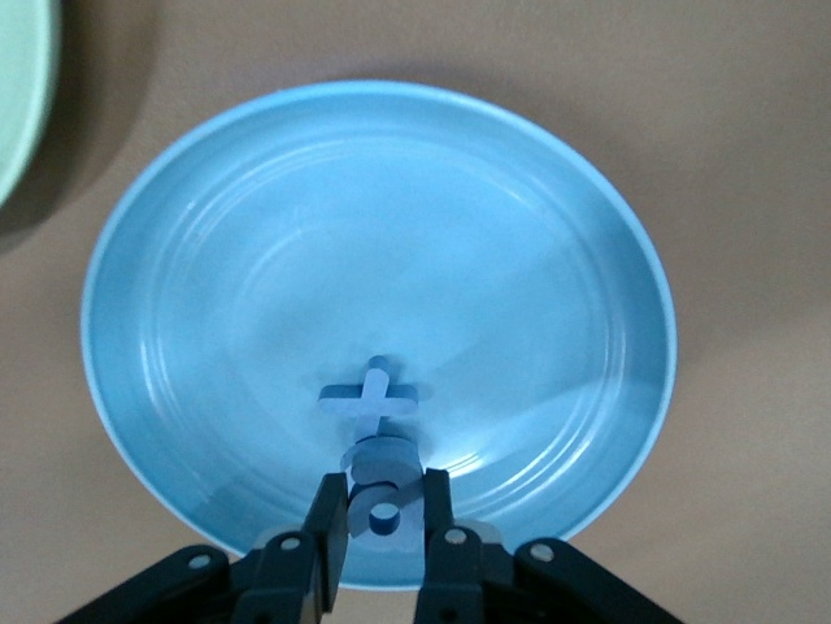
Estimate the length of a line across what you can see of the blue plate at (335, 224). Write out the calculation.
Physical size: about 18.5 cm
Edge pixels: (82, 320), (671, 311)
Size in pixels = sqrt((671 - 82)^2 + (320 - 311)^2) = 589 px
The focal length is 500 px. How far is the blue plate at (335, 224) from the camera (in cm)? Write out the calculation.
Depth = focal length * physical size / size in pixels = 500 * 18.5 / 589 = 15.7 cm
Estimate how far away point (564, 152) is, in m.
0.134
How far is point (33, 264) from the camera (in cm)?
18.0
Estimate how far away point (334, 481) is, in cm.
15.0
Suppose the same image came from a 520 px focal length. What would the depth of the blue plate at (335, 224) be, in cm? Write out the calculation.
Depth = focal length * physical size / size in pixels = 520 * 18.5 / 589 = 16.3 cm
